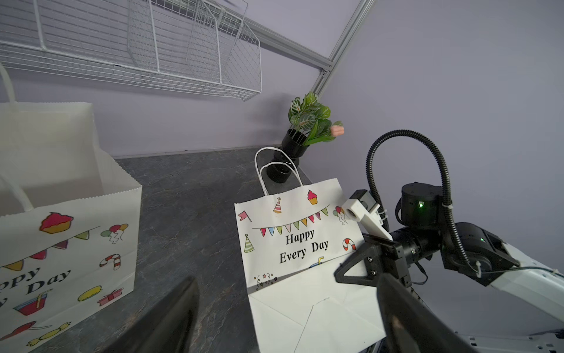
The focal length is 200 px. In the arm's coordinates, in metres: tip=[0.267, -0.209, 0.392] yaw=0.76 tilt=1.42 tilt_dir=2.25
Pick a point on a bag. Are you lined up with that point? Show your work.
Bag: at (69, 241)
Going straight down, the gripper lands: below the picture
Gap right in the picture ≈ -0.159 m
Gap up in the picture ≈ 0.074 m
Picture right, in the arm's axes = (cos(yaw), sin(yaw)) = (cos(0.76), sin(0.76)) = (0.725, 0.689)
Picture up, in the arm's axes = (-sin(yaw), cos(yaw)) = (-0.689, 0.725)
Move = gap right · picture right + gap up · picture up = -0.159 · (0.725, 0.689) + 0.074 · (-0.689, 0.725) = (-0.166, -0.056) m
New position = tip + move = (0.267, -0.209) + (-0.166, -0.056) = (0.101, -0.265) m
Length of the move = √((-0.166)² + (-0.056)²) = 0.175 m
Lined up (within 0.02 m)? 0.175 ≥ 0.02, so no
